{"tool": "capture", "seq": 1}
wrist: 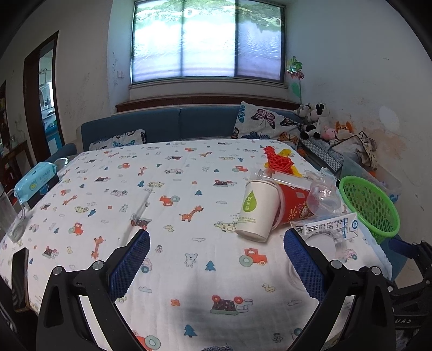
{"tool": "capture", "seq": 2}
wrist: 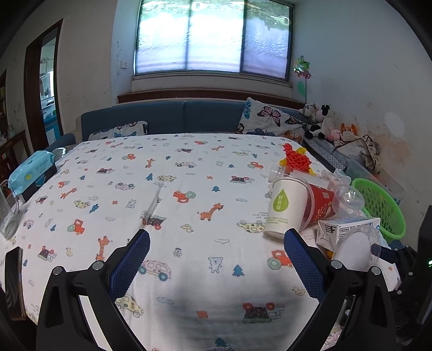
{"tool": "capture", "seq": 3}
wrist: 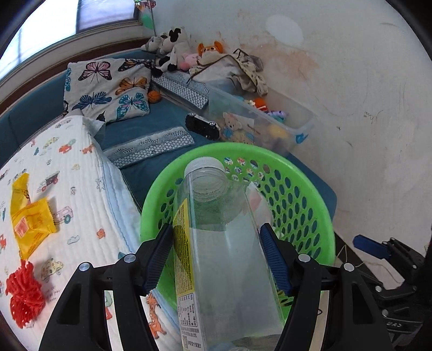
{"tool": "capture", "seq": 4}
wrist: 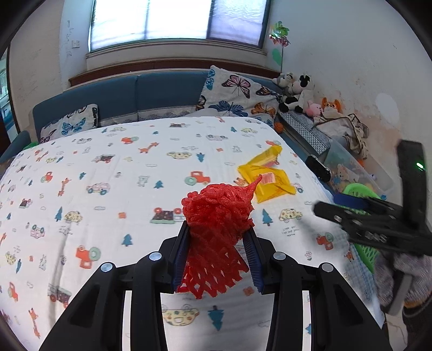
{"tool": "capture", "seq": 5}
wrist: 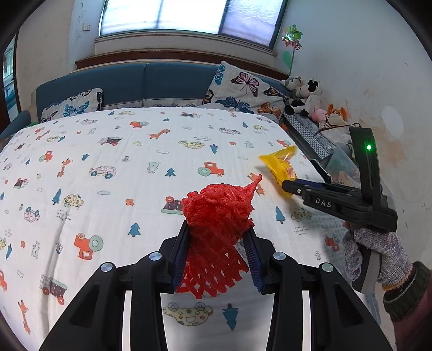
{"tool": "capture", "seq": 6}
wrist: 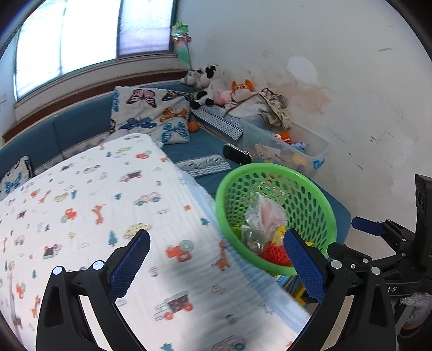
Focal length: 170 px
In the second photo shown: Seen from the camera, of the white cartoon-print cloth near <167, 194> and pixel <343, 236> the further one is the white cartoon-print cloth near <167, 194>.
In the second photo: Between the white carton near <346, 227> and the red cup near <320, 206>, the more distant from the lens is the red cup.
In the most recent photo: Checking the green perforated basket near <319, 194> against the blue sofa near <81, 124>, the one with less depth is the green perforated basket.
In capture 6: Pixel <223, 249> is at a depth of 238 millimeters.
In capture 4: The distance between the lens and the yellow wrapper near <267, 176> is 282 millimeters.
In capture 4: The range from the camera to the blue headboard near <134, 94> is 936 millimeters.
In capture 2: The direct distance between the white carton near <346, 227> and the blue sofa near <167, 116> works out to 1373 millimeters.
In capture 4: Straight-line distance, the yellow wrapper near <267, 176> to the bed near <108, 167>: 309 millimeters.
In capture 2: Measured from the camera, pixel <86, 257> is 183 millimeters away.
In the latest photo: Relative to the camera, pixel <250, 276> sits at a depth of 207 millimeters.
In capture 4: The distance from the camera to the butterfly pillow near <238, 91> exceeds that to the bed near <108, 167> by 715 millimeters.
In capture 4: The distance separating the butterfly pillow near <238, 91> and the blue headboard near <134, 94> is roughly 715 millimeters.
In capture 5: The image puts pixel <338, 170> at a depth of 726 millimeters.
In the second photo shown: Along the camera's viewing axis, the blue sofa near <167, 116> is 1256 millimeters out.
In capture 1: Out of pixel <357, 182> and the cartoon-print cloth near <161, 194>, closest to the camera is the cartoon-print cloth near <161, 194>.
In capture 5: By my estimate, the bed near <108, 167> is 238 millimeters from the camera.
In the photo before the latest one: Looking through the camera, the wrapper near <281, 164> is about 261 millimeters away.
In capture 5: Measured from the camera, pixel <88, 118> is 331 millimeters away.
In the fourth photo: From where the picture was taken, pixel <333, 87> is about 839 millimeters away.
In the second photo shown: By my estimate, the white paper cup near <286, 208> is 218 millimeters from the camera.
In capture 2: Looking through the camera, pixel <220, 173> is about 402 millimeters away.
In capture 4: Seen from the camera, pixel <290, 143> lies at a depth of 1092 millimeters.
